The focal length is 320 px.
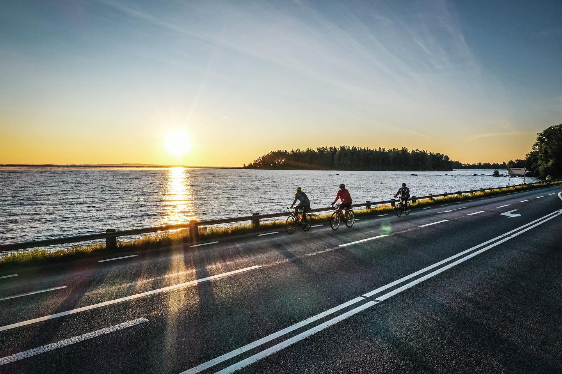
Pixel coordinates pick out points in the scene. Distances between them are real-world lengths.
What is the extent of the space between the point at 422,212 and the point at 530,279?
14.7 m

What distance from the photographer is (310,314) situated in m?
5.71

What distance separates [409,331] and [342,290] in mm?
1965

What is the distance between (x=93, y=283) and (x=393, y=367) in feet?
22.2

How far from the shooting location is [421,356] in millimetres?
4422

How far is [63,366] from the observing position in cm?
412

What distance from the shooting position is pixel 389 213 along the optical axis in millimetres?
22031

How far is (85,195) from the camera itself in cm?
5759

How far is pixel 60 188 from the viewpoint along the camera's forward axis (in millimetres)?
72812

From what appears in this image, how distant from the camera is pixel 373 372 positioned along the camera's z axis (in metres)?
4.04

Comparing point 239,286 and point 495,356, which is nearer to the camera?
point 495,356

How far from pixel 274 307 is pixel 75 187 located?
85.8m

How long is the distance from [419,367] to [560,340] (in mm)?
2691

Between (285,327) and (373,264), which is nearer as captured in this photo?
(285,327)

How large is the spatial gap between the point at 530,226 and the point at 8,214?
152 ft

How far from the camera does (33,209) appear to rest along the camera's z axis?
3891 cm

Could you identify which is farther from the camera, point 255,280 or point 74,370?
point 255,280

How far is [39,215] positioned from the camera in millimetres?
34281

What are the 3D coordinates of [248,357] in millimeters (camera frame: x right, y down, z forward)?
(-446, 2331, 4344)

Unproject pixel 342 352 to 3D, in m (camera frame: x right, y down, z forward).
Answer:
(0.86, 2.35, 4.48)

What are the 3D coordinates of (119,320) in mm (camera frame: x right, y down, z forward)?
(-2795, 2312, 5492)

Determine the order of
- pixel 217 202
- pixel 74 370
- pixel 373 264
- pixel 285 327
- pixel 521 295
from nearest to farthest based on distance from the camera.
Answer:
pixel 74 370
pixel 285 327
pixel 521 295
pixel 373 264
pixel 217 202

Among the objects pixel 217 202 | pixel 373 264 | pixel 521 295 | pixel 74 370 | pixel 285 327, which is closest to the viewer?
pixel 74 370
